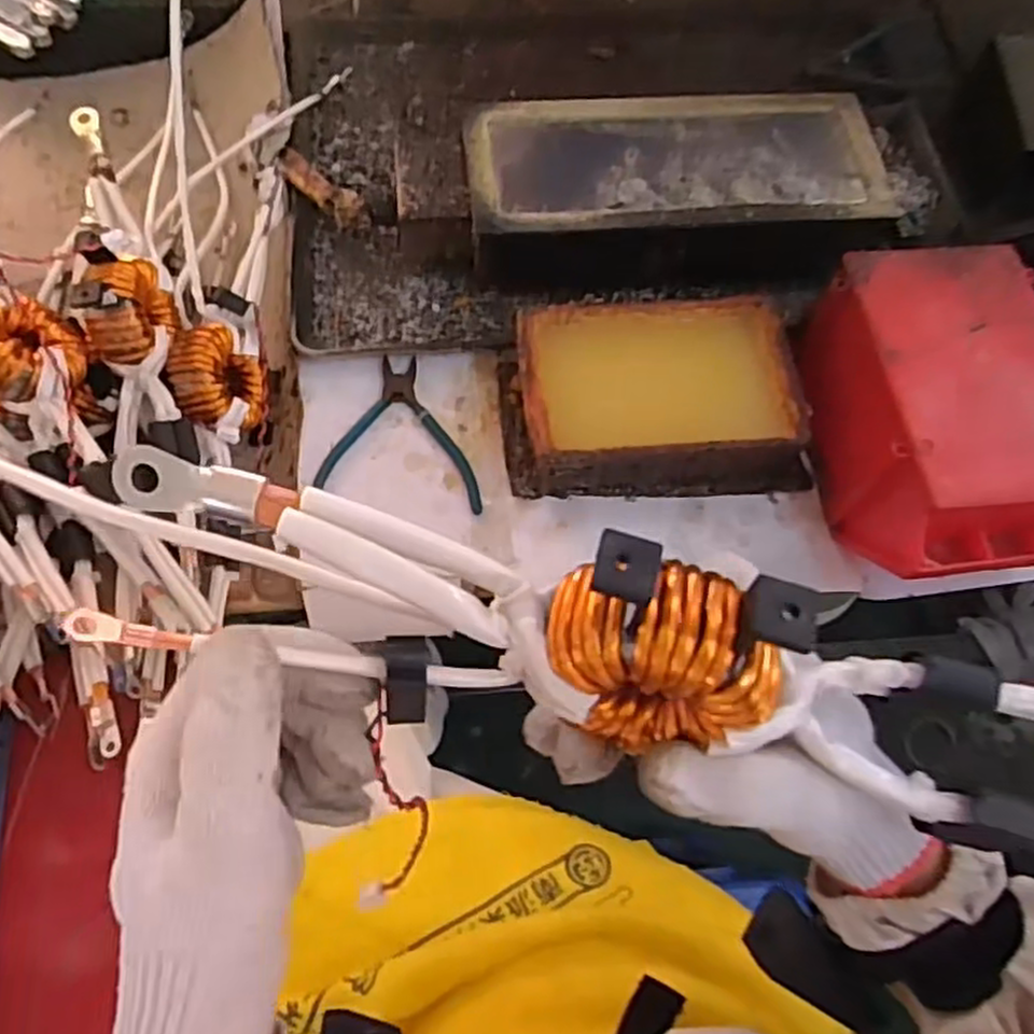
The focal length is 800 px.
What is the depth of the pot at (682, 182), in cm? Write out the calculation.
Edge pixels: (471, 204), (891, 182)
Actual span: about 36.1 cm
Span in the image = sqrt((891 - 471)^2 + (204 - 182)^2) = 421 px
Distance from the camera = focal length * actual span / span in the image = 800 * 36.1 / 421 = 68.6 cm
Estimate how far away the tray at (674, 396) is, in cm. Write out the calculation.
Edge pixels: (501, 407), (802, 392)
Actual span: about 23.0 cm
Span in the image = sqrt((802 - 501)^2 + (407 - 392)^2) = 301 px
Distance from the camera = focal length * actual span / span in the image = 800 * 23.0 / 301 = 61.1 cm
